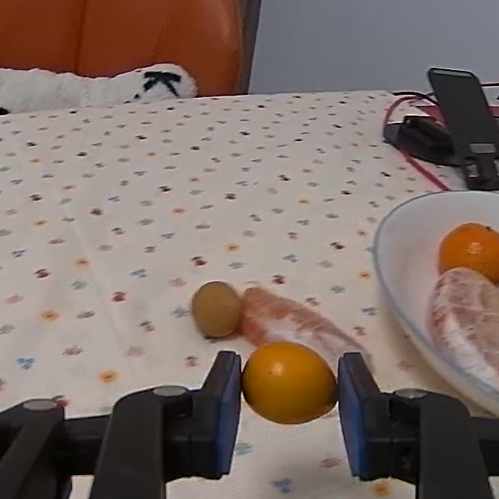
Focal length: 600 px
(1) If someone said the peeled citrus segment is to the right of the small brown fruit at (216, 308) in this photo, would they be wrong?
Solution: no
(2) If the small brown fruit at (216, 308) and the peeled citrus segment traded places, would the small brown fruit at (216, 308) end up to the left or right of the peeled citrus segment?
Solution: right
